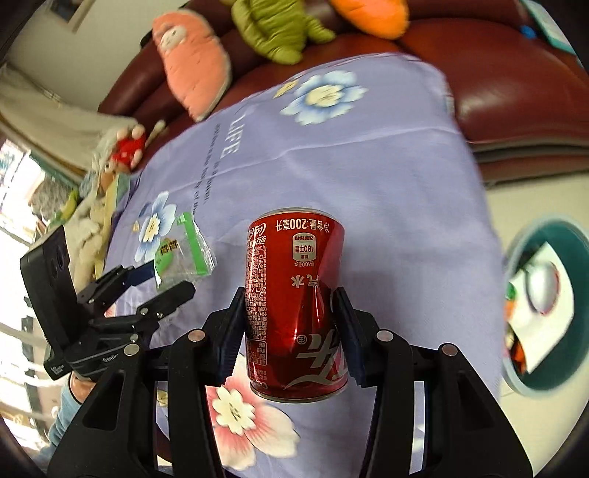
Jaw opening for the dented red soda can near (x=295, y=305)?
Maybe 4 cm.
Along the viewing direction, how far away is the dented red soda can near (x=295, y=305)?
Maybe 9 cm.
